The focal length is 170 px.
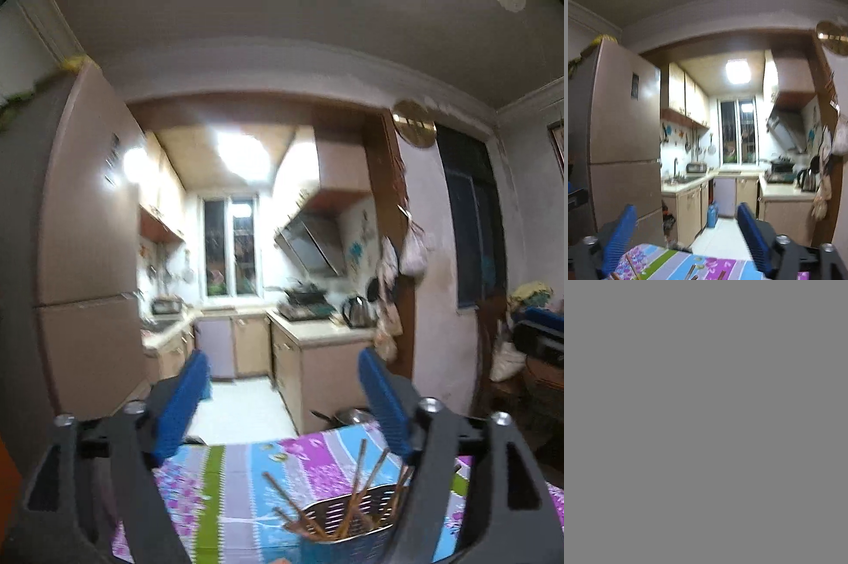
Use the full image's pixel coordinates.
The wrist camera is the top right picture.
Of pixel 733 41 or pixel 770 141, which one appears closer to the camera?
pixel 733 41

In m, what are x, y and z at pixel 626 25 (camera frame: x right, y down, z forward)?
(-0.824, -1.299, 1.431)

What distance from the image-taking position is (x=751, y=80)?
106.90 inches

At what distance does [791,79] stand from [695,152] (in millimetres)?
2507

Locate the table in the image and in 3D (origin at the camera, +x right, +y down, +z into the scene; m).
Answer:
(731, 270), at (0.100, 0.456, 0.478)

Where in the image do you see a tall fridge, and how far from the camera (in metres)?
(619,142), 0.826 metres

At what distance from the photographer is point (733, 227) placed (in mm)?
2414

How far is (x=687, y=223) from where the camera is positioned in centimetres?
172.4

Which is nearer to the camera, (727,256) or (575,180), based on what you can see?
(575,180)

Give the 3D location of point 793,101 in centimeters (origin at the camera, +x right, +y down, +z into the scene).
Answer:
(89.8, -42.0, 160.5)

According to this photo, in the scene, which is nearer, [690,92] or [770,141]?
[690,92]

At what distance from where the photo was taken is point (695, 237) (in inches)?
81.47

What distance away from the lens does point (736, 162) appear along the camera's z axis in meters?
3.45

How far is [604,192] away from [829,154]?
1427mm

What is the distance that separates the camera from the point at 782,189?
1531 millimetres

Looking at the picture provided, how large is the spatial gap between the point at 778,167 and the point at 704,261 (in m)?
1.60

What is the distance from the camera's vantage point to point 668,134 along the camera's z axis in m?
2.62

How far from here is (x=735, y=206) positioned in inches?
109.38

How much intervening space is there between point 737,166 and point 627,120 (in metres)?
2.77
